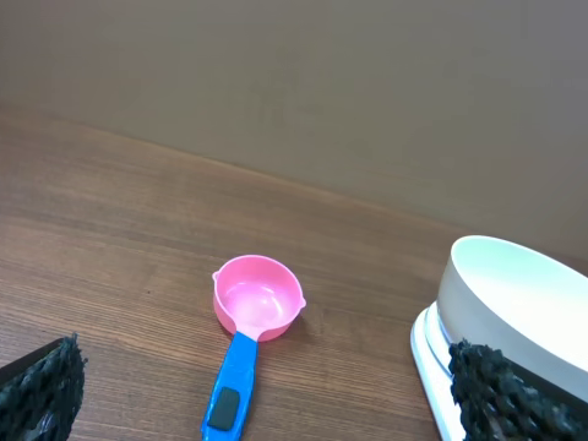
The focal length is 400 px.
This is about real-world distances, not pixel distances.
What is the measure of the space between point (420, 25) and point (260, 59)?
215 millimetres

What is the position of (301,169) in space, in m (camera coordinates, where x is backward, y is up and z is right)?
(-0.623, 0.079, 0.012)

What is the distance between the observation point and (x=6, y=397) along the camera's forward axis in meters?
0.067

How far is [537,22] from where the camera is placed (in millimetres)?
520

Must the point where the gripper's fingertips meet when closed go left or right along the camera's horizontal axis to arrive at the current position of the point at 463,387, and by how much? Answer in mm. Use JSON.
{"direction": "right", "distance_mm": 47}

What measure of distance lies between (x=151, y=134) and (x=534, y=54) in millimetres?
546

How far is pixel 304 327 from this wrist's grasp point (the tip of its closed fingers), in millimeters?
266

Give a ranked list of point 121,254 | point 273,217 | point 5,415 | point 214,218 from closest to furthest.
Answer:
point 5,415 → point 121,254 → point 214,218 → point 273,217

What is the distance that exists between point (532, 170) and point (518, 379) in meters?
0.638

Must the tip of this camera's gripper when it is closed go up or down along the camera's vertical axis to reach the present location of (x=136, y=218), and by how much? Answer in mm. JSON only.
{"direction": "up", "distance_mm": 36}

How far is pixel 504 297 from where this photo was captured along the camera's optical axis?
394 mm

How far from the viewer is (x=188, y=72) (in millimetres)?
551

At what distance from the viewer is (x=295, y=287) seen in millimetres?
353

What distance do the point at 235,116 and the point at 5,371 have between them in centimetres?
54.3

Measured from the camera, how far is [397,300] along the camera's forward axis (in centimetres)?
43.2

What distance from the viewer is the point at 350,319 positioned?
0.383 m

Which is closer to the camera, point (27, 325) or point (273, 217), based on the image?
point (27, 325)

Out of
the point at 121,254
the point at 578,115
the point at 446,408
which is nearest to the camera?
the point at 446,408

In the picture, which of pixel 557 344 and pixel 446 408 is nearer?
pixel 446 408

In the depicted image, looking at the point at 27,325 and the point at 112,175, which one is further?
the point at 112,175

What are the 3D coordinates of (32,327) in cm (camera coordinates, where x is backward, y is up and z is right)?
(-26.8, -7.5, -18.3)

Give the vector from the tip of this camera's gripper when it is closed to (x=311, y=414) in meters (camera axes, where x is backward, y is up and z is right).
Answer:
(-0.185, -0.103, 0.018)

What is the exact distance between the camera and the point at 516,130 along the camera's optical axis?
0.589 meters

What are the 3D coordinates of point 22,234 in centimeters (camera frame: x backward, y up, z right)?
(-34.3, -1.3, -24.3)

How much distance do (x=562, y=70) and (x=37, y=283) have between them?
0.665 m

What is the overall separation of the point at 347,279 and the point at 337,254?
0.047 m

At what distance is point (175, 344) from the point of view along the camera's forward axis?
0.968ft
